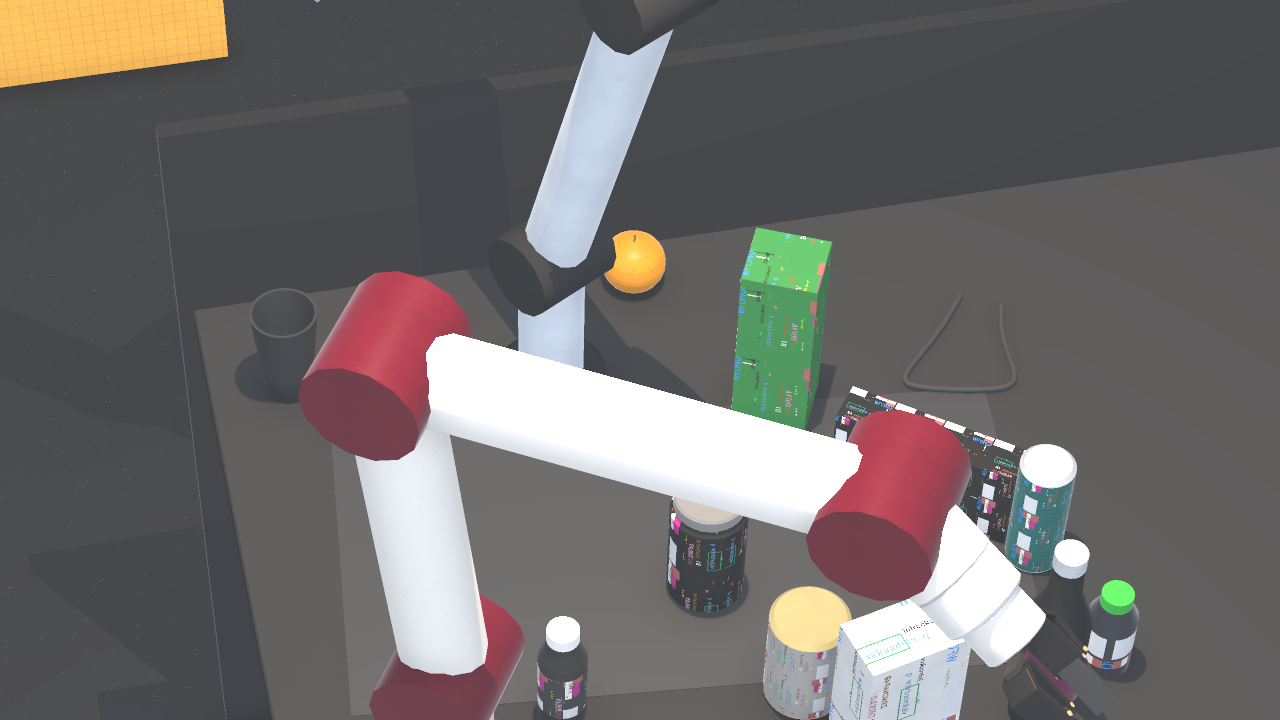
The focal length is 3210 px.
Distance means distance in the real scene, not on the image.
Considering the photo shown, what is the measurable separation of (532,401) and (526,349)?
67.8 centimetres

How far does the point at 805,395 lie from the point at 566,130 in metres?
0.424

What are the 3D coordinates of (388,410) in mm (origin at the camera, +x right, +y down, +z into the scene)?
(-190, 38, 2421)

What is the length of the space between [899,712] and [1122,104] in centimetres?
94.5

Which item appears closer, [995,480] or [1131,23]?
[995,480]

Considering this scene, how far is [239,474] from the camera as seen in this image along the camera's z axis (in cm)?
310.5

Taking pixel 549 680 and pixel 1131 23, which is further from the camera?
pixel 1131 23

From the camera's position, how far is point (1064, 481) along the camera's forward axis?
2.952 metres

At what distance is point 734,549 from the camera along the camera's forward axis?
115.88 inches

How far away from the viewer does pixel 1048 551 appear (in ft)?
9.912

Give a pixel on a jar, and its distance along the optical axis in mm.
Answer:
(705, 555), 2936 mm

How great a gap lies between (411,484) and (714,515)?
0.470 m

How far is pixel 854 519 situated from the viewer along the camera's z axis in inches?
94.52

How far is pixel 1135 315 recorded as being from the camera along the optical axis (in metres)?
3.277

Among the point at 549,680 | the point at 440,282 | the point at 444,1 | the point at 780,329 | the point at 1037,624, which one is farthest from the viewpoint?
the point at 444,1

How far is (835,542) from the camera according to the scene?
7.966 ft

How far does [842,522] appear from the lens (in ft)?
7.901

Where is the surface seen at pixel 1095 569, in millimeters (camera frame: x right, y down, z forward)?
(433, 199, 3053)
